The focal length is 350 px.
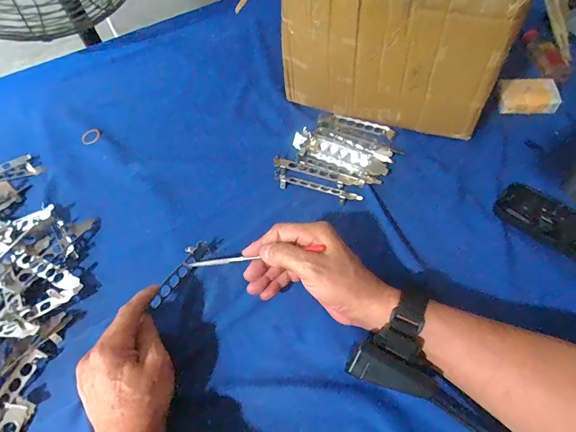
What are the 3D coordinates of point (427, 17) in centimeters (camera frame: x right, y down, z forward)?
(15.5, -22.0, 38.8)

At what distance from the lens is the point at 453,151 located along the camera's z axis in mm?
488

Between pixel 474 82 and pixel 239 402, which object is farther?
pixel 474 82

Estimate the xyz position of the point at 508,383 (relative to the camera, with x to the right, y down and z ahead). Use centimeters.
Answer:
(17.5, 13.3, 27.5)

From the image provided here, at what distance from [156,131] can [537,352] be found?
1.825ft

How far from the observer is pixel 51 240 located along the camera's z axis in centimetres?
46.2

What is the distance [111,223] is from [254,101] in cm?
28.7

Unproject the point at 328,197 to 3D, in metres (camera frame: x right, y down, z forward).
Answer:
(0.054, -0.025, 0.465)

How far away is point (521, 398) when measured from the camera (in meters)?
0.27

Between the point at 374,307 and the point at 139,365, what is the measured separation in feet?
0.69

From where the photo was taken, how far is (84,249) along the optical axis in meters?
0.45

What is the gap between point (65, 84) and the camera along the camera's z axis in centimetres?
71.4

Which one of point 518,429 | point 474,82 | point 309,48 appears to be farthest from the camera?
point 309,48

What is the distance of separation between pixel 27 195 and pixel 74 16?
0.40 meters

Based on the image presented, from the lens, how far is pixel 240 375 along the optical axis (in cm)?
34.6

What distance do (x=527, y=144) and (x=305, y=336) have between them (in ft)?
1.38

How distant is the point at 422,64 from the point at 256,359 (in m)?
0.39

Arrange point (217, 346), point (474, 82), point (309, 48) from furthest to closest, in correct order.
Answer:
point (309, 48) > point (474, 82) > point (217, 346)

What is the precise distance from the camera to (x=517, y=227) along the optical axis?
0.40 metres

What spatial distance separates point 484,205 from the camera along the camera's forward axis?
428mm

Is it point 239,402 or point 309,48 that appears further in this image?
point 309,48

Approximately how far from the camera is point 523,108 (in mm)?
526

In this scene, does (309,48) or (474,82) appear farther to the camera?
(309,48)
